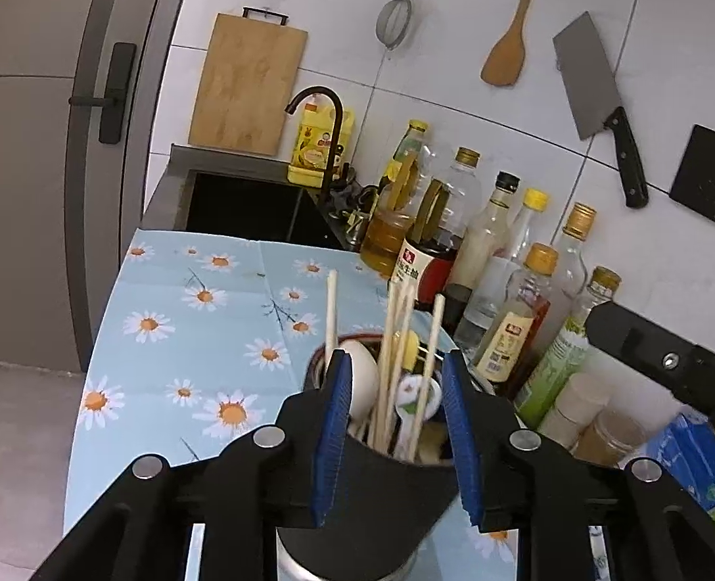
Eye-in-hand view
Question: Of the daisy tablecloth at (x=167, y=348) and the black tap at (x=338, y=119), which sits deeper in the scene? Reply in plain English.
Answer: The farther one is the black tap.

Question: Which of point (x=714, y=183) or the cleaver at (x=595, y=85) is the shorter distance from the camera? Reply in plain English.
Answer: Point (x=714, y=183), I think.

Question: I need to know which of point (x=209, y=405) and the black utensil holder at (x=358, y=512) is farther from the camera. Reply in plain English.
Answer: Point (x=209, y=405) is the farther one.

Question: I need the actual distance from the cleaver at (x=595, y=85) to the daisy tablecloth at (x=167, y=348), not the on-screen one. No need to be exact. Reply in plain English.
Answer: Close to 599mm.

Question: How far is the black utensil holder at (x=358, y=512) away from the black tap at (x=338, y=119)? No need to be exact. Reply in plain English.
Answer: Close to 932mm.

